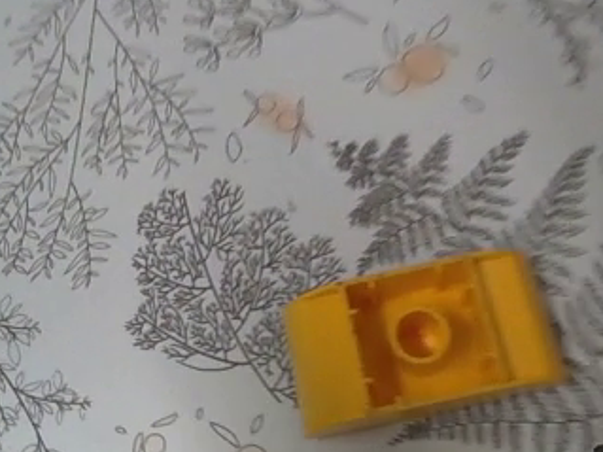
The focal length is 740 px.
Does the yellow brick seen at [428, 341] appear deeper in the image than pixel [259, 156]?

No

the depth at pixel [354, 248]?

201 millimetres

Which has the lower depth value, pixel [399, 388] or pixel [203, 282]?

Pixel [399, 388]

